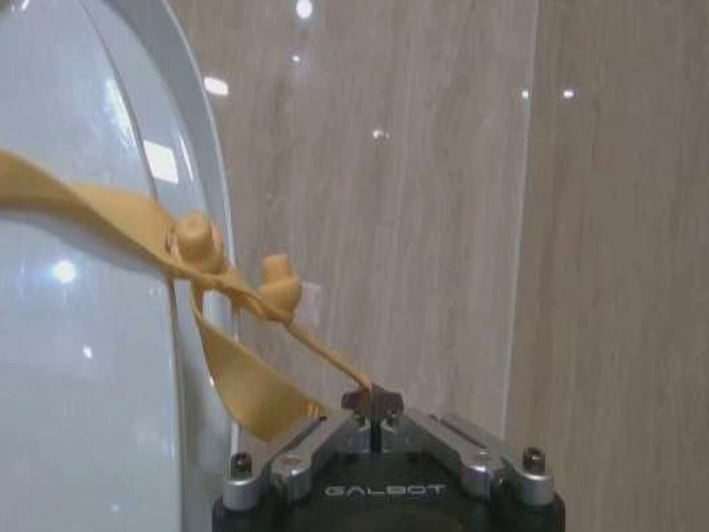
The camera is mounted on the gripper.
**Checking: how far is the spot at pixel [600, 509] from my camera right now?
[A] 0.39 metres
[B] 0.85 metres
[C] 1.82 metres**
A

**Quick sanity check: the spot at pixel [576, 183] more than 0.2 metres out from the camera?
[A] No
[B] Yes**
B

**Work out how far the spot at pixel [599, 19] is from the spot at pixel [212, 42].
[A] 0.44 metres
[B] 0.27 metres**
A

